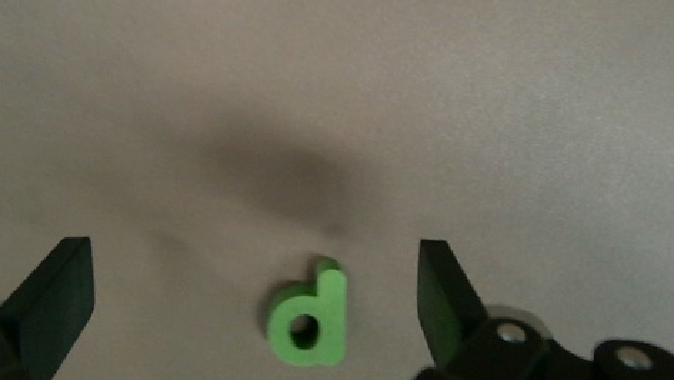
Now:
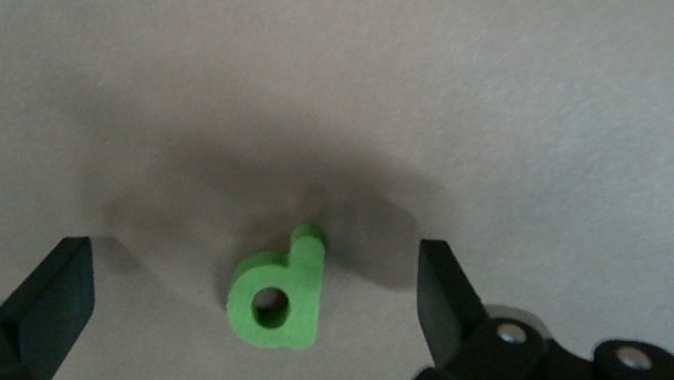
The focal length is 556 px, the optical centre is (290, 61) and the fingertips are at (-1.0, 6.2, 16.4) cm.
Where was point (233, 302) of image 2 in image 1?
[272, 330]
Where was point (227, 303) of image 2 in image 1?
[267, 331]
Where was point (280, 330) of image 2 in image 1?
[314, 350]
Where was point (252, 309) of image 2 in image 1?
[288, 334]
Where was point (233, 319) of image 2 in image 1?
[273, 344]
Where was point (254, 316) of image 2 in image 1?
[290, 340]
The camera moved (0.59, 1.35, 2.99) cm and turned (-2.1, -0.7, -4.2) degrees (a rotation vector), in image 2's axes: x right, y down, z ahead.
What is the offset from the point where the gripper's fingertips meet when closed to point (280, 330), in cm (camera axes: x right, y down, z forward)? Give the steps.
Same point in image 1: (314, 350)
Lens distortion: small
Corrected for the turn = (314, 350) rotated by (2.1, 0.7, 4.2) degrees = (300, 326)
Disparity in x = 300 - 280 = 20 px
Pixels from centre = 300 - 290 = 10 px
Depth = (focal length × move right - pixels from centre × move ahead) / disparity = (556 × 0.59 - 10 × 2.99) / 20 = (328.04 - 29.9) / 20 = 298.14 / 20 = 14.9 cm
Right of the camera = (x - centre x) × depth / focal length = (280 - 290) × 14.9 / 556 = -0.3 cm
Down from the camera = (y - centre y) × depth / focal length = (330 - 61) × 14.9 / 556 = 7.2 cm
From the fingertips = (right, down, depth) - fingertips = (-0.3, 7.2, 14.9) - (-1.0, 6.2, 16.4) = (0.7, 1.0, -1.5) cm
If I closed now, would that point be between the fingertips? yes
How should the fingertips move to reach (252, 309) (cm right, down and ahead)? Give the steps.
Same point in image 1: (288, 334)
Lens distortion: small
Corrected for the turn = (288, 334) rotated by (2.1, 0.7, 4.2) degrees = (276, 309)
Disparity in x = 276 - 252 = 24 px
Pixels from centre = 276 - 290 = -14 px
Depth = (focal length × move right - pixels from centre × move ahead) / disparity = (556 × 0.59 - (-14) × 2.99) / 24 = (328.04 - (-41.86)) / 24 = 369.9 / 24 = 15.4 cm
Right of the camera = (x - centre x) × depth / focal length = (252 - 290) × 15.4 / 556 = -1.1 cm
Down from the camera = (y - centre y) × depth / focal length = (309 - 61) × 15.4 / 556 = 6.9 cm
From the fingertips = (right, down, depth) - fingertips = (-1.1, 6.9, 15.4) - (-1.0, 6.2, 16.4) = (-0.1, 0.7, -1.0) cm
If I closed now, would that point be between the fingertips? yes
